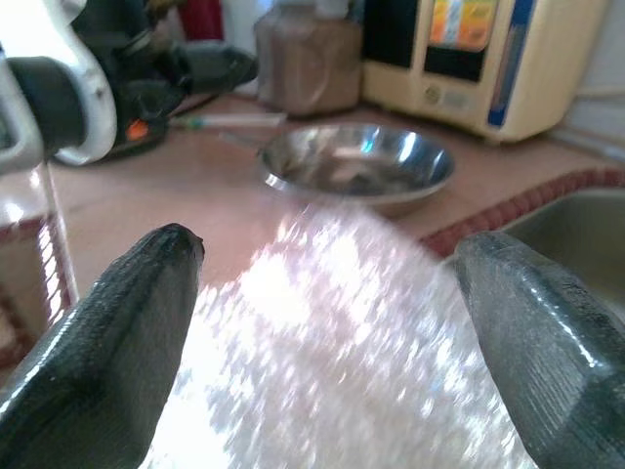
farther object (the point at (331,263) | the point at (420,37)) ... The point at (420,37)
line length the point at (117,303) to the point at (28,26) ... 21 centimetres
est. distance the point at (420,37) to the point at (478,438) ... 41 centimetres
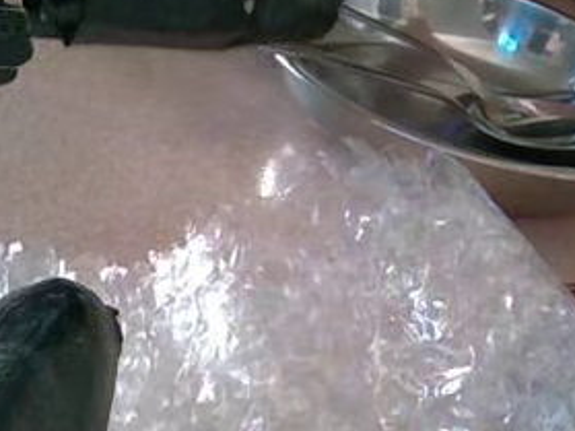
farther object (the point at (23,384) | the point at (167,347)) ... The point at (167,347)
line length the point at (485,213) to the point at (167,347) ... 7 centimetres
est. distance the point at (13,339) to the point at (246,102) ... 23 centimetres
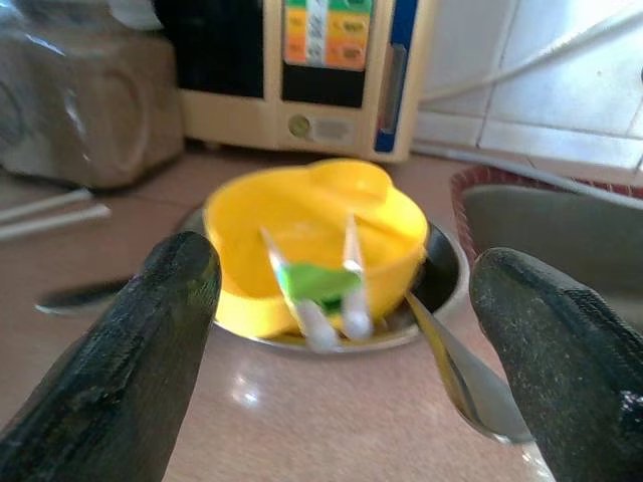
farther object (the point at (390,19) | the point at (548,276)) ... The point at (390,19)
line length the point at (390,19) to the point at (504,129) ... 25 centimetres
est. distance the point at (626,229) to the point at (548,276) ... 45 centimetres
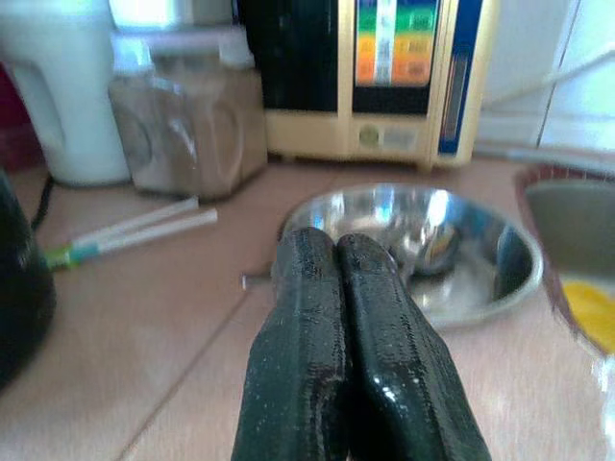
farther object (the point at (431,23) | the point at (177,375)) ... The point at (431,23)
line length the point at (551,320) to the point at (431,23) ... 26 centimetres
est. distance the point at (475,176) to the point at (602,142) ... 21 centimetres
